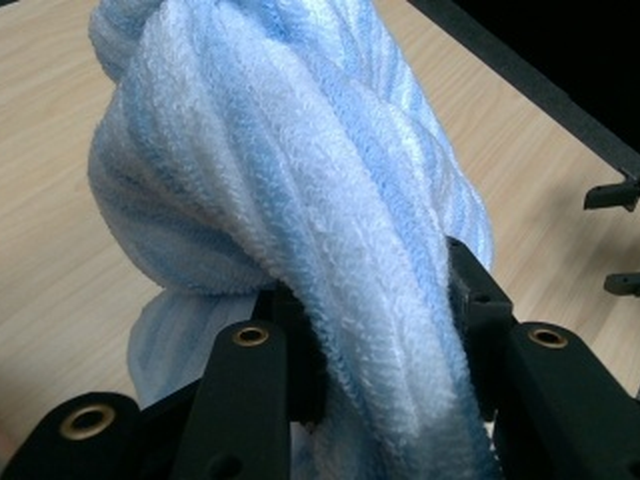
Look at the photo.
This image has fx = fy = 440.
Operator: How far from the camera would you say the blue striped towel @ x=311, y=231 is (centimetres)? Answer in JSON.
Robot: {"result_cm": 7.6}
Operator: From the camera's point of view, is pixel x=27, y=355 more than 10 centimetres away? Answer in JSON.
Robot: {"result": true}
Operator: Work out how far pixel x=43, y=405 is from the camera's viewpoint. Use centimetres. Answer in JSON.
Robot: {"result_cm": 25.4}
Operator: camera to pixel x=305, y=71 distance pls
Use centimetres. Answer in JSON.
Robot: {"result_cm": 8.3}
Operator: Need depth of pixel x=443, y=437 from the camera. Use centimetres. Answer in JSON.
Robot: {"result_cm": 6.6}
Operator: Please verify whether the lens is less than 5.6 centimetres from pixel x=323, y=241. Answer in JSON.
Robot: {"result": false}
